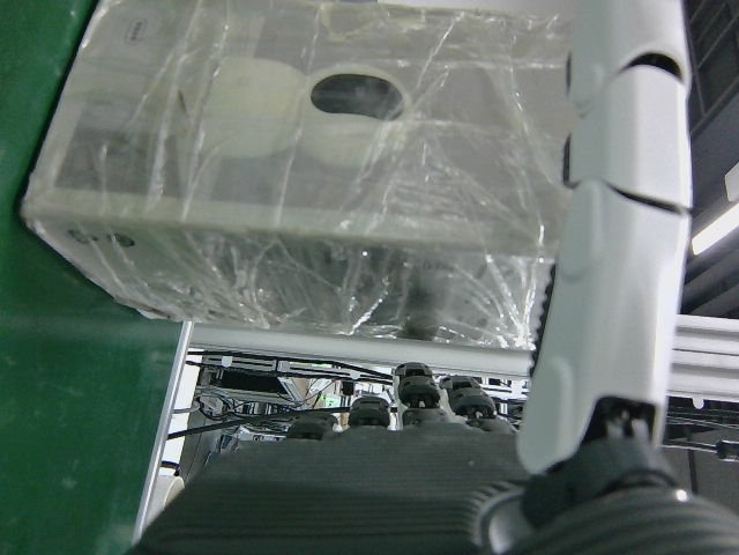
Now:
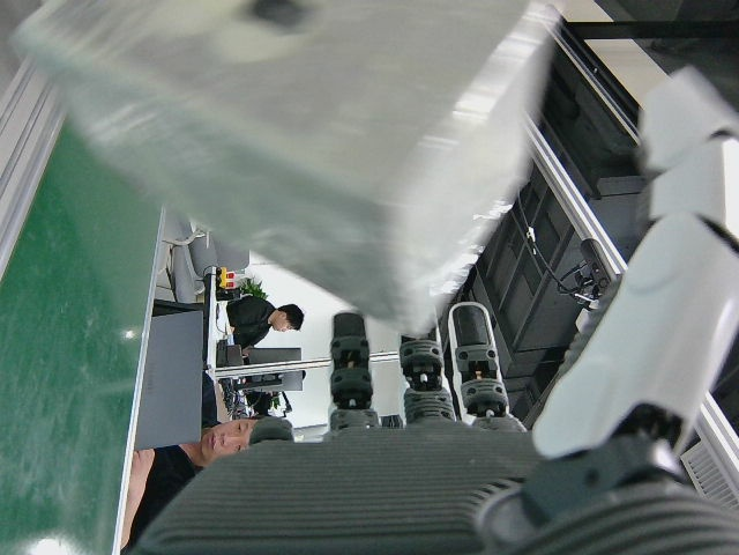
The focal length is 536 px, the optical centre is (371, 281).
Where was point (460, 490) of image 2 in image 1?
on the gripper
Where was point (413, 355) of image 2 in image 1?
moved
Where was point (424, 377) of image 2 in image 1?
moved
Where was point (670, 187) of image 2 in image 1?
moved
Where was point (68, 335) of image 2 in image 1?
out of view
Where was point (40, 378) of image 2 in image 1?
out of view
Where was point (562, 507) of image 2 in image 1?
on the gripper
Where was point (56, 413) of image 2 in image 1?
out of view
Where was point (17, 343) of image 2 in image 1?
out of view
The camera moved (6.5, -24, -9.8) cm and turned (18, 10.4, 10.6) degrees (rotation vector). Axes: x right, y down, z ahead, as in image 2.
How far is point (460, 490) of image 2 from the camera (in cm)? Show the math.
In image 1: it moves with the camera, so can't triangulate
Depth ≈ 7.6 cm
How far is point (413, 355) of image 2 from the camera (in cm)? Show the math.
In image 1: it moved, so can't triangulate
Depth ≈ 19.6 cm
